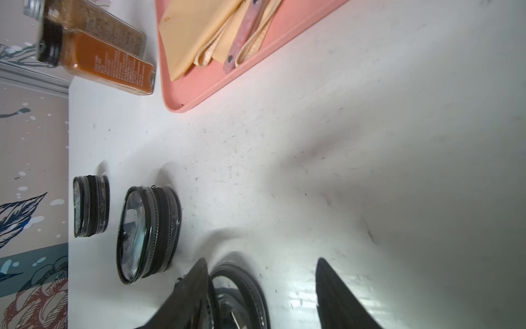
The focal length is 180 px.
The gripper's vertical error to the lid located at (50, 37), expressed in its own frame, is 11.0 cm up.
Relative to the end effector, the lid located at (50, 37) falls on the left.
Along the tool axis, the lid located at (50, 37) sits beyond the tool tip by 15.3 cm.
